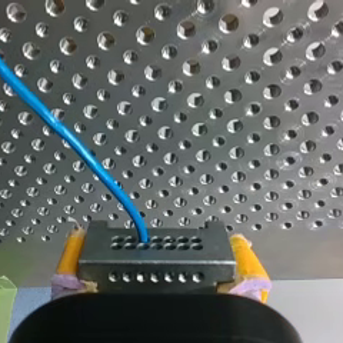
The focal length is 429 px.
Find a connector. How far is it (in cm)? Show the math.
Location: (154, 269)
Edge pixels: (79, 255), (235, 259)
Size in pixels = sqrt((235 - 79)^2 + (259 - 255)^2) = 156 px
Actual size: about 4.1 cm
Depth = focal length * actual size / size in pixels = 429 * 4.1 / 156 = 11.3 cm
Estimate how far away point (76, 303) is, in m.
0.083
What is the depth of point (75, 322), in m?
0.078
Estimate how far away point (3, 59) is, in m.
0.228
